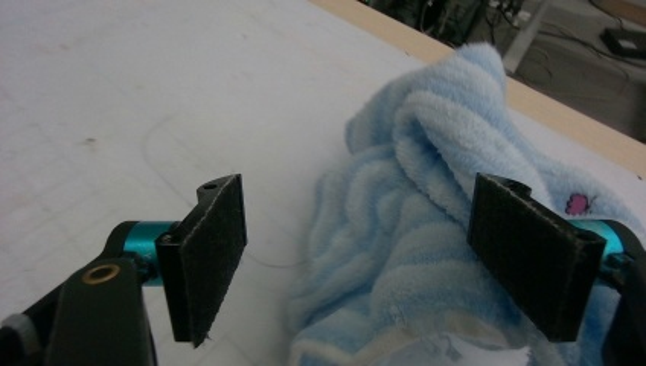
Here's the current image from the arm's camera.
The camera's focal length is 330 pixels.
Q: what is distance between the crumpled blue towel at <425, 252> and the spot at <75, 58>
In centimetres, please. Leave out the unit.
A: 30.1
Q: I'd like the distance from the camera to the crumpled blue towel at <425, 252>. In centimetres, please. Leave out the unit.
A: 11.1
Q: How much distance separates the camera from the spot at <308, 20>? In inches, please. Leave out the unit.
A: 12.7
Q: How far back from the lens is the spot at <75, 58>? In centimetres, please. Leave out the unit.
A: 26.1
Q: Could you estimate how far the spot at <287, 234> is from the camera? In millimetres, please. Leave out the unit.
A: 188
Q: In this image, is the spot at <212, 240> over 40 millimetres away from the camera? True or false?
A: True
